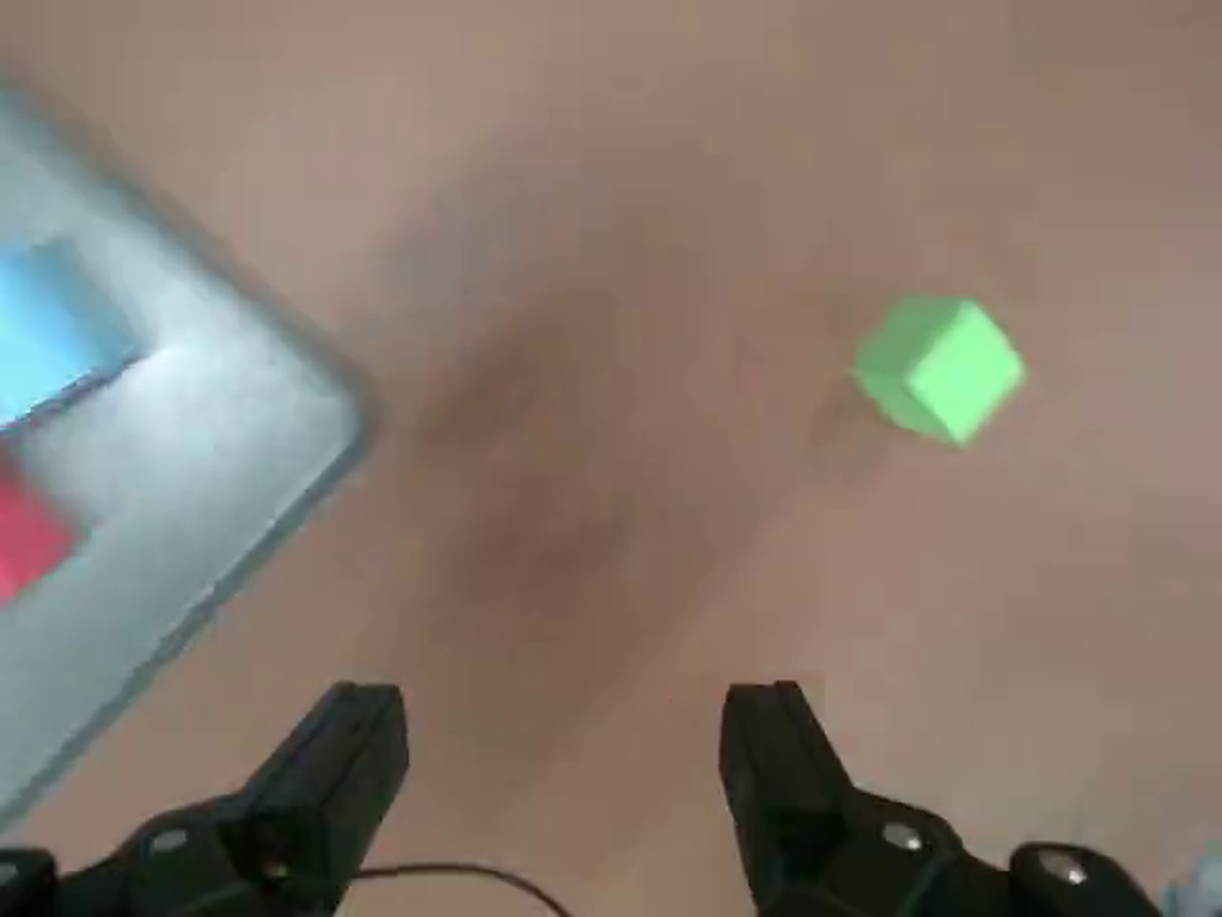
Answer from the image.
> If I poke the red foam block at (35, 539) on its left side, will it slide toward the centre of the photo?
a. no
b. yes
b. yes
> Suppose someone pokes the green cube at (940, 367) so it slides right in the picture; does it go away from the centre or toward the centre of the frame?
a. toward the centre
b. away from the centre
b. away from the centre
> Is the list [the red foam block at (35, 539), the green cube at (940, 367)] already sorted by image x from smallest to largest, with x growing rightward?
a. yes
b. no
a. yes
